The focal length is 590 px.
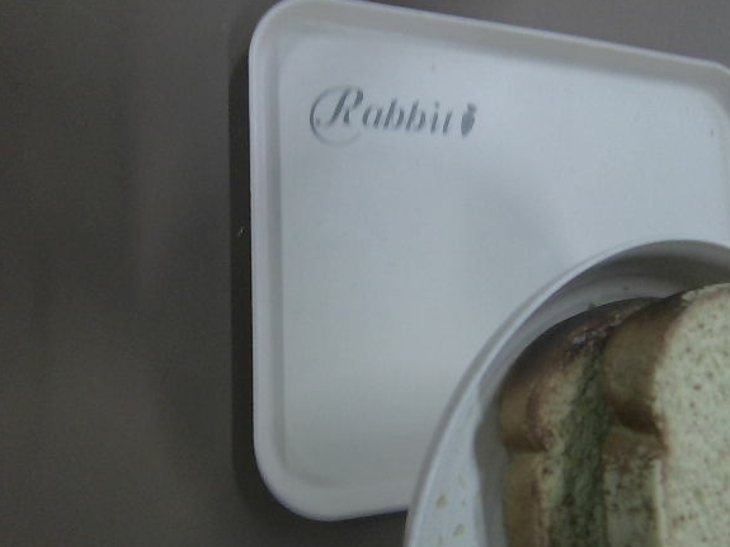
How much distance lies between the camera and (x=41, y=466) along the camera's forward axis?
22.1 centimetres

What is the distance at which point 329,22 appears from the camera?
0.927 ft

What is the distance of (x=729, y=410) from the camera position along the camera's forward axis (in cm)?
15.8

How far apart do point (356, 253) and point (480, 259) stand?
0.216ft

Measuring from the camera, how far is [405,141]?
29.0 cm

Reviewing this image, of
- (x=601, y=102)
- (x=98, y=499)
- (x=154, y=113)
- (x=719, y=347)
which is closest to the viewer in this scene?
(x=719, y=347)

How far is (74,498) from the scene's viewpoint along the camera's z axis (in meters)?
0.224

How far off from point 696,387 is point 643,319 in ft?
0.075

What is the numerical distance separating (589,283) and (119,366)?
0.180 meters

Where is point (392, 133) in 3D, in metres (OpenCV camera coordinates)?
(0.014, -0.068, 0.288)

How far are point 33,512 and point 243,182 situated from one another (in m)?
0.154

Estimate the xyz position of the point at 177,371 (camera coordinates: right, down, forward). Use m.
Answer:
(-0.077, 0.040, 0.242)

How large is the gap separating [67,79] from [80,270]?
0.079 meters

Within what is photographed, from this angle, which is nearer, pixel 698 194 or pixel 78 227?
pixel 78 227

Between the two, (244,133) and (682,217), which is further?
(682,217)

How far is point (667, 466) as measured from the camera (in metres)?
0.151

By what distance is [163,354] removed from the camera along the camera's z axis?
0.241m

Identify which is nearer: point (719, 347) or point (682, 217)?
point (719, 347)

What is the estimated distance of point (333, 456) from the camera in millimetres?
255

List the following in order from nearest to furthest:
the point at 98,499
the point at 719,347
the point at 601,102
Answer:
the point at 719,347
the point at 98,499
the point at 601,102

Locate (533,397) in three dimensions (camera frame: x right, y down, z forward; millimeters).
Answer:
(48, 36, 169)

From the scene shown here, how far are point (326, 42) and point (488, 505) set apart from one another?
0.705 feet

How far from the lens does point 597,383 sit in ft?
0.558
